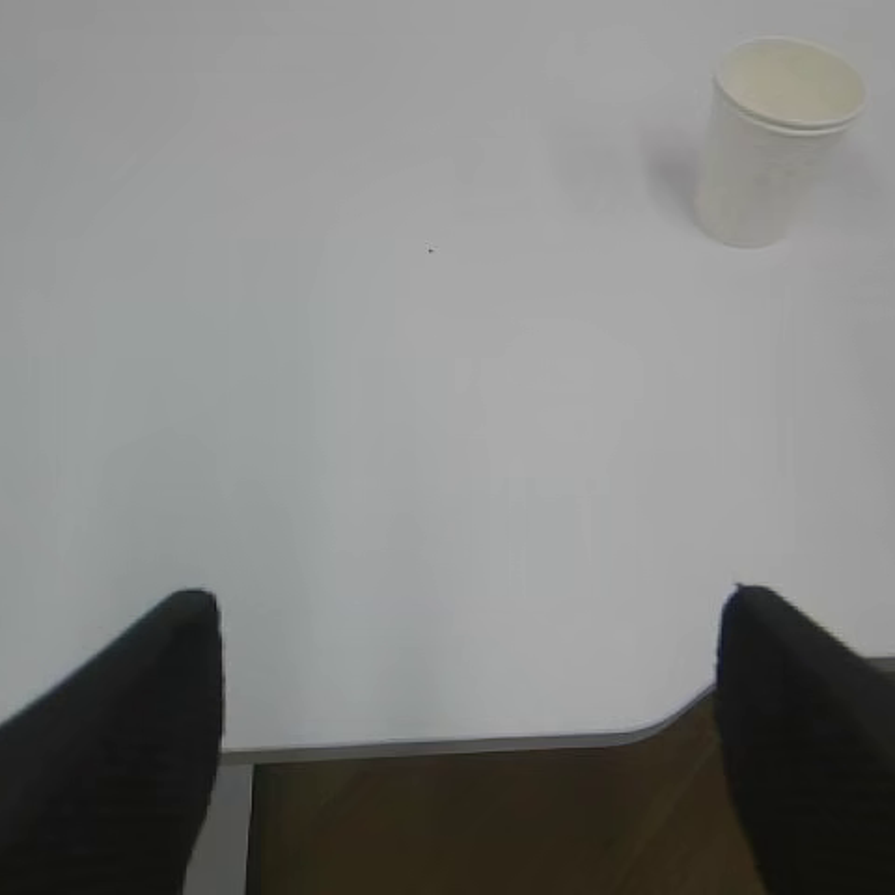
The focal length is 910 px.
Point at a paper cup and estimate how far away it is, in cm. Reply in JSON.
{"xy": [787, 97], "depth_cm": 47.5}
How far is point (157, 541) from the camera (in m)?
0.388
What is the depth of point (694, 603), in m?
0.378
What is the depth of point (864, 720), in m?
0.085
